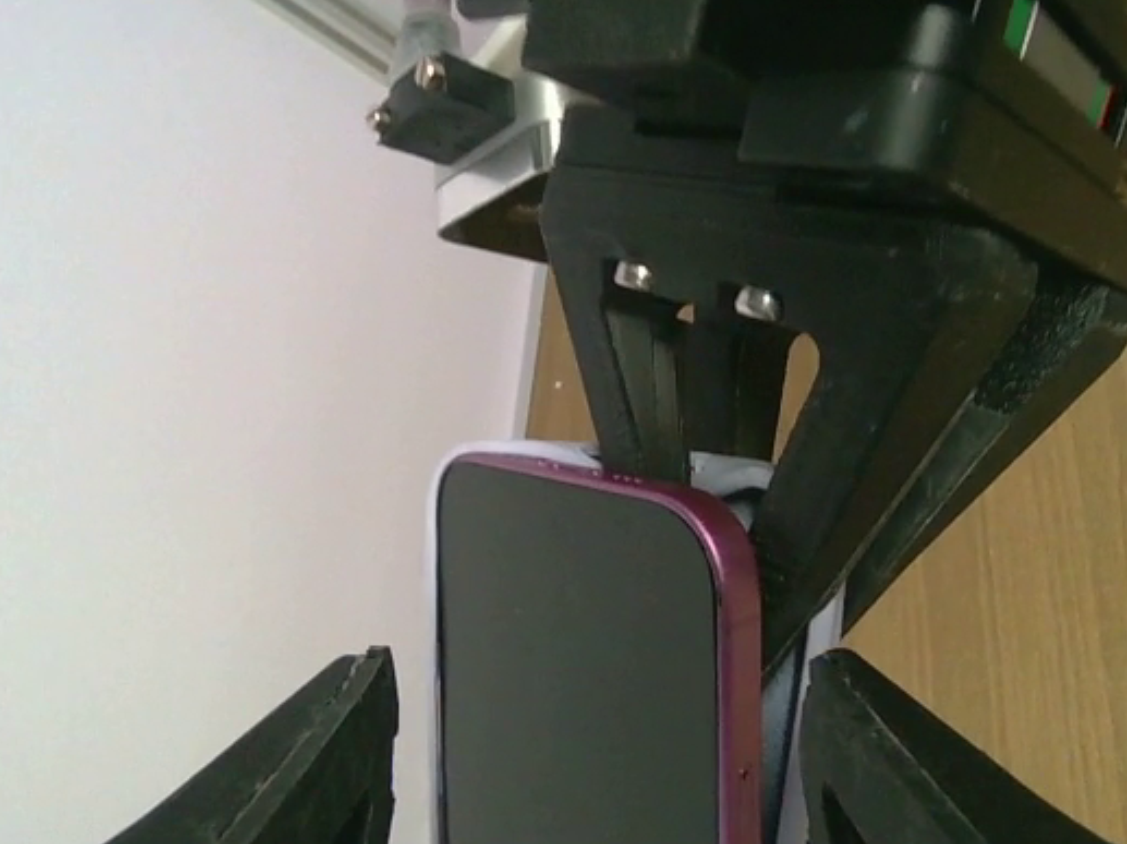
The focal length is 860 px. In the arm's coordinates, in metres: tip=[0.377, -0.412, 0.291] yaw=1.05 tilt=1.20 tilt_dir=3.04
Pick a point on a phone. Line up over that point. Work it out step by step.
Phone: at (598, 594)
Going straight down, the gripper lands at: (701, 726)
Gap right in the image ≈ -0.012 m
Gap up in the image ≈ 0.019 m
Image right, in the arm's axes = (cos(yaw), sin(yaw)) = (cos(1.05), sin(1.05)) = (0.498, 0.867)
Image up, in the arm's axes = (-sin(yaw), cos(yaw)) = (-0.867, 0.498)
Move = gap right · image right + gap up · image up = -0.012 · (0.498, 0.867) + 0.019 · (-0.867, 0.498) = (-0.022, -0.001) m
Goal = tip + move = (0.377, -0.412) + (-0.022, -0.001) = (0.355, -0.413) m
Distance to move = √((-0.022)² + (-0.001)²) = 0.022 m
Lined up before moving (within 0.02 m)? 0.022 ≥ 0.02, so no
